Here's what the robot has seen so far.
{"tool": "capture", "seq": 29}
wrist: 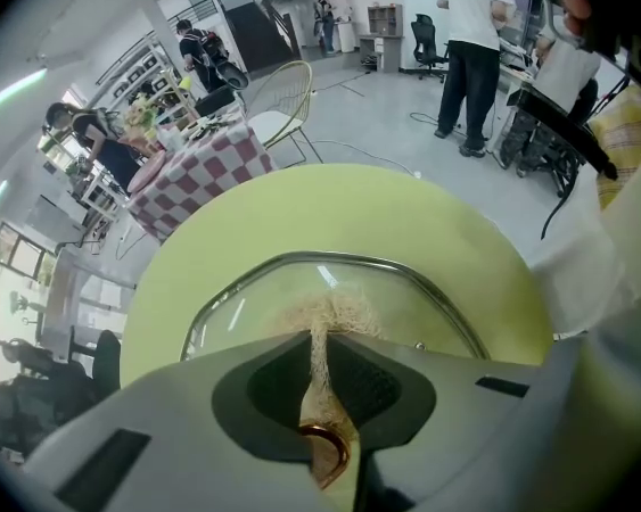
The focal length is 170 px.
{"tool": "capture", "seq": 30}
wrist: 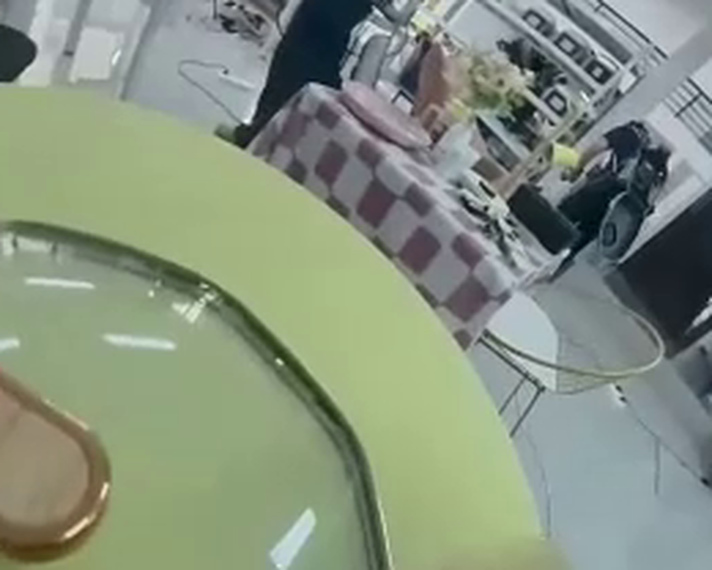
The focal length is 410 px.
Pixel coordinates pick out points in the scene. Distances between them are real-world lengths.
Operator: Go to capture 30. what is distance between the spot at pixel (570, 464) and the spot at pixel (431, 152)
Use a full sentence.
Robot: Taking depth into account, the spot at pixel (570, 464) and the spot at pixel (431, 152) are 1603 mm apart.
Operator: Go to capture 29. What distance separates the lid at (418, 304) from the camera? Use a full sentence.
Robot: The lid at (418, 304) lies at roughly 141 mm from the camera.
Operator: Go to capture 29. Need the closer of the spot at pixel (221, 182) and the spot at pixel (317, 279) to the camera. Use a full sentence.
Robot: Between the spot at pixel (317, 279) and the spot at pixel (221, 182), the nearer to the camera turns out to be the spot at pixel (317, 279).
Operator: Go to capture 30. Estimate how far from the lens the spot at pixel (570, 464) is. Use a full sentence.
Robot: The z-distance from the camera to the spot at pixel (570, 464) is 1712 mm.
